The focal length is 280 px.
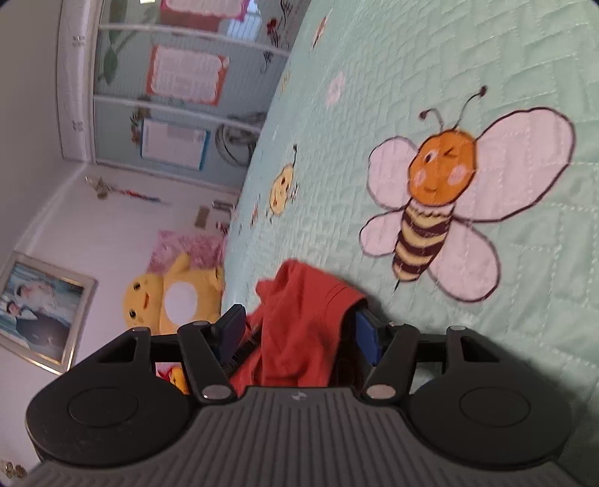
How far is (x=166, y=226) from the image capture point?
2.071 m

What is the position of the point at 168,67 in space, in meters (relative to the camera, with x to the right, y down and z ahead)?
(-0.994, -1.328, 1.609)

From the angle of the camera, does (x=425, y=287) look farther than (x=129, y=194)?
No

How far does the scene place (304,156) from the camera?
32.3cm

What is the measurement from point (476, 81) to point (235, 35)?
201.8cm

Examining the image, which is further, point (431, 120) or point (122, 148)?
point (122, 148)

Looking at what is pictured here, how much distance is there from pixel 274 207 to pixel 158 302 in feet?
3.839

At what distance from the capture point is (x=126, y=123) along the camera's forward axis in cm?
190.0

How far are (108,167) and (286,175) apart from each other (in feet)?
8.687

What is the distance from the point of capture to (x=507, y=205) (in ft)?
0.237

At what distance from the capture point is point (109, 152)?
6.803ft

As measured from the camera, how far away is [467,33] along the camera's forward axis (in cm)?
8.3

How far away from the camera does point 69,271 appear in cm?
146.9

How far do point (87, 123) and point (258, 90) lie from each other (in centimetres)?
160.9

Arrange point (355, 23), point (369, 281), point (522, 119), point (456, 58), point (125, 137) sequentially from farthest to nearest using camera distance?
1. point (125, 137)
2. point (355, 23)
3. point (369, 281)
4. point (456, 58)
5. point (522, 119)

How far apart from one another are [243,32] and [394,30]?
6.228 feet

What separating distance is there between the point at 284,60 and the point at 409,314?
2.049m

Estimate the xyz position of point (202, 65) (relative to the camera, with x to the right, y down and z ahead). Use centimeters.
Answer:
(-71.5, -130.9, 163.9)

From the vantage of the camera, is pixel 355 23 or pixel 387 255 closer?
pixel 387 255

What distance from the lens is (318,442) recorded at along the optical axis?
4.3 cm

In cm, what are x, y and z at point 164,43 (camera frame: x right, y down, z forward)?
(-98.6, -145.9, 144.5)

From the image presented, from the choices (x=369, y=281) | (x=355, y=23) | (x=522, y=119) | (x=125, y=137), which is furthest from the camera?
(x=125, y=137)

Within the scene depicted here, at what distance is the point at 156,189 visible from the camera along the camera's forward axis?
225.0 cm
